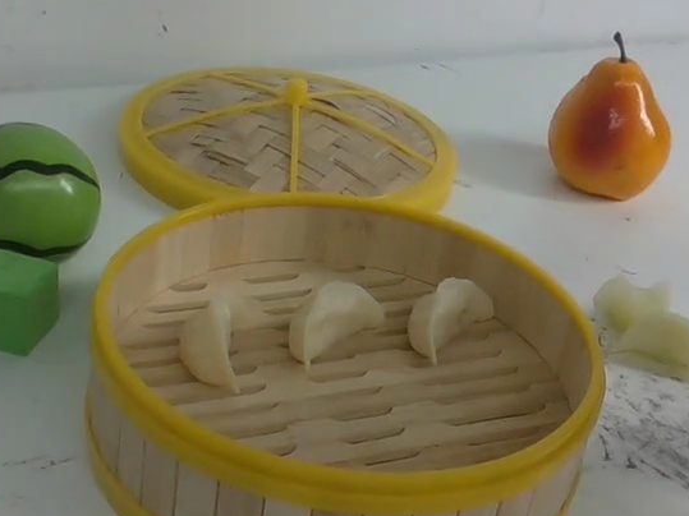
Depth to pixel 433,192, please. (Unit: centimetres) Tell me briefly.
Seen from the camera, pixel 433,192 lies at a depth of 68.8 cm.

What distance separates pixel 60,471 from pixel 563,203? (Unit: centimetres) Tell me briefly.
The direct distance between pixel 60,471 and pixel 563,203 works out to 41.2 cm.

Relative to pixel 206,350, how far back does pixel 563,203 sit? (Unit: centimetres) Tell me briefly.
Behind pixel 206,350, at a greater camera distance, sits pixel 563,203, by 26.9 cm.

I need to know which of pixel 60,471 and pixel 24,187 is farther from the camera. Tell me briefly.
Depth comparison of pixel 60,471 and pixel 24,187: the farther is pixel 24,187.

